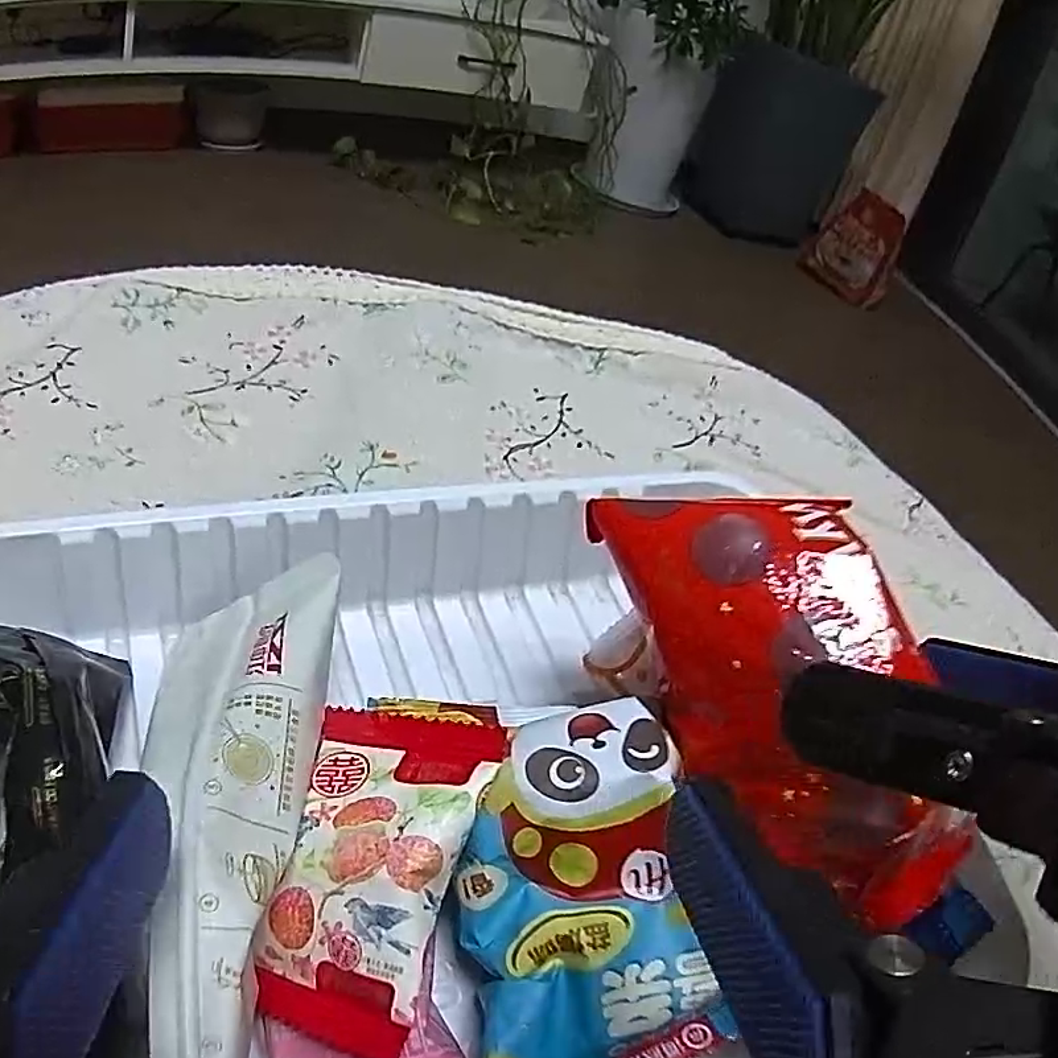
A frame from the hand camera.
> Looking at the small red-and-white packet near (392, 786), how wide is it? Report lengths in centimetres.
3.1 cm
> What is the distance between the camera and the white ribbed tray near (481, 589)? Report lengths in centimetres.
24.8 cm
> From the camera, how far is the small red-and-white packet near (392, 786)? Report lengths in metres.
0.163 m
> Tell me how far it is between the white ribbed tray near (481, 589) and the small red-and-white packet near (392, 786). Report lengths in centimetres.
9.7 cm
